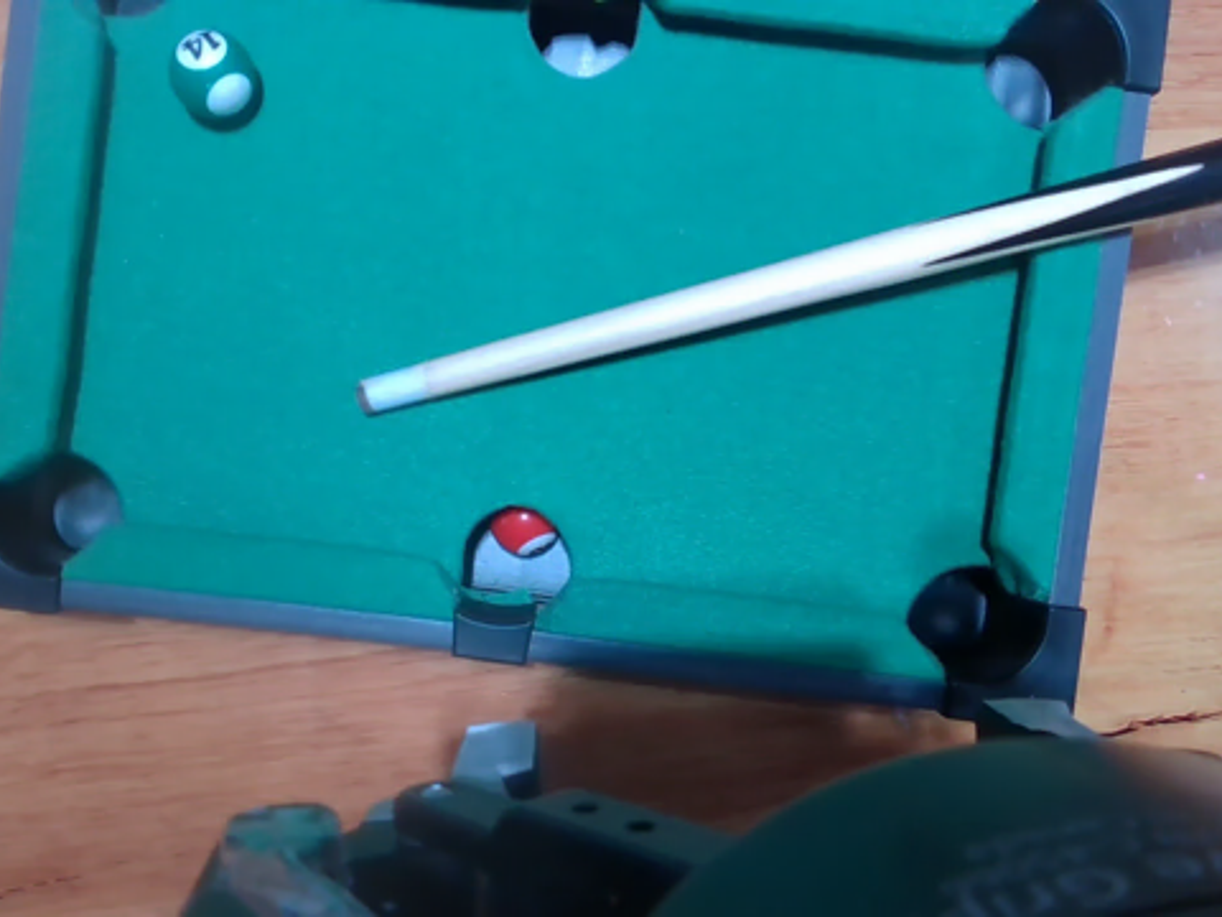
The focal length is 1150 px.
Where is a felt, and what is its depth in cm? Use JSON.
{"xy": [456, 199], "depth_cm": 36.8}
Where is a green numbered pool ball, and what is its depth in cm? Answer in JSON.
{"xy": [212, 67], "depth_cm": 34.4}
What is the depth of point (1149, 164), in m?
0.337
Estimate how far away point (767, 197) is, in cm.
36.7
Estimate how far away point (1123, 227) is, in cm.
35.0
